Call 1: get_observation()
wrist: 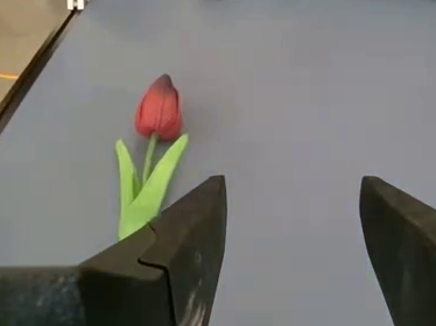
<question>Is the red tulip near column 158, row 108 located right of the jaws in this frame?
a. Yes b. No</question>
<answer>b. No</answer>
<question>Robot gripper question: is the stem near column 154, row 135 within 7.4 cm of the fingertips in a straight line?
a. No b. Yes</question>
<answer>a. No</answer>
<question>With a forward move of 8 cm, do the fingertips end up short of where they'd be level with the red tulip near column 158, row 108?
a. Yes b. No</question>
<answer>a. Yes</answer>
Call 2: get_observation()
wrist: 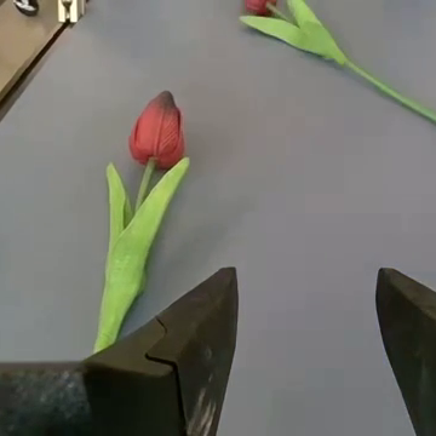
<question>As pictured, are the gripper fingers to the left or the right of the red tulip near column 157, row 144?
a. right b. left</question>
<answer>a. right</answer>
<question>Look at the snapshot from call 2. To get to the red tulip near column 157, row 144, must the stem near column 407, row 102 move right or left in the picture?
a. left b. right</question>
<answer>a. left</answer>
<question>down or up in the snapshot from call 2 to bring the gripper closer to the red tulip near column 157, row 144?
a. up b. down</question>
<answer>a. up</answer>
